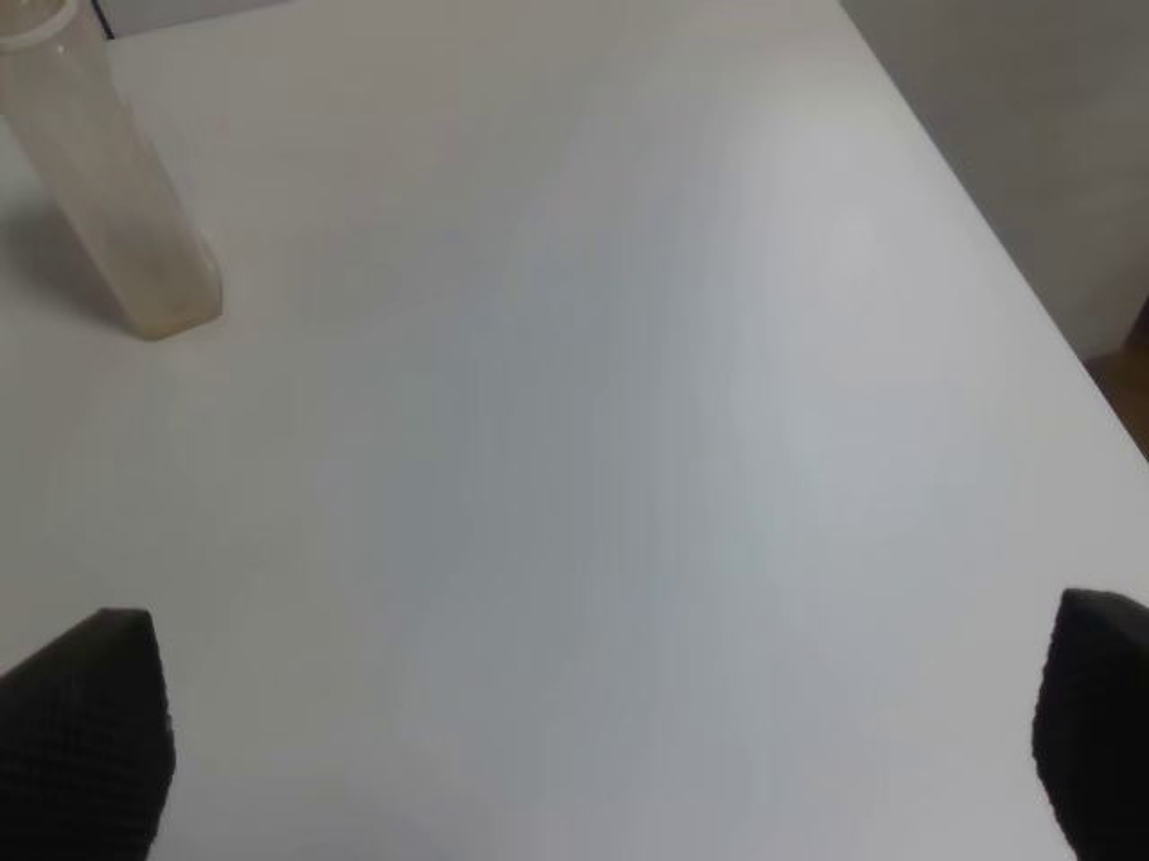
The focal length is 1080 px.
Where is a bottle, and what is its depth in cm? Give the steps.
Location: (108, 200)
Endpoints: (47, 188), (148, 139)
Apparent size = √((148 - 47)² + (188 - 139)²) = 112 px
Actual size ≈ 4.3 cm
Distance = focal length · actual size / apparent size = 1080 · 4.3 / 112 = 41.5 cm
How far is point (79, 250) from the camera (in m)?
0.524
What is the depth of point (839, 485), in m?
0.403
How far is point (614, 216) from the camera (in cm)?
50.8
